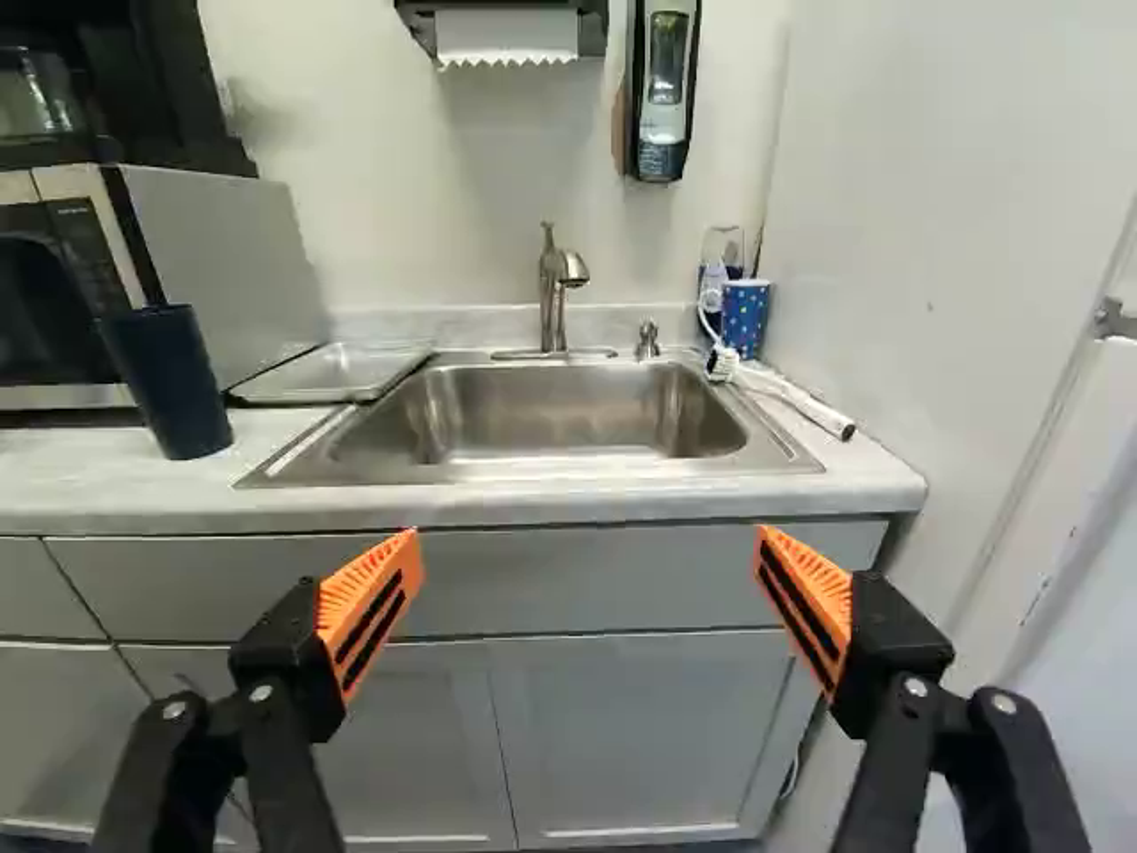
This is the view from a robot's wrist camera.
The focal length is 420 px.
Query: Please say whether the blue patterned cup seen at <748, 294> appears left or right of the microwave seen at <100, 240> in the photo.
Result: Right
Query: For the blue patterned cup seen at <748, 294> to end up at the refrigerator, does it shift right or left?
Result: Right
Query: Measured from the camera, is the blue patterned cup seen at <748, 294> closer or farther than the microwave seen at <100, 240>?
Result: Farther
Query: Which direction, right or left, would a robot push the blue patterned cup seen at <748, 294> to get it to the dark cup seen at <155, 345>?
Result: Left
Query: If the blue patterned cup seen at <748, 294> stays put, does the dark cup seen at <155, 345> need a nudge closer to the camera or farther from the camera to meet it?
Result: Farther
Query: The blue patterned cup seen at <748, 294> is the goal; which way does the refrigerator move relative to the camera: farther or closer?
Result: Farther
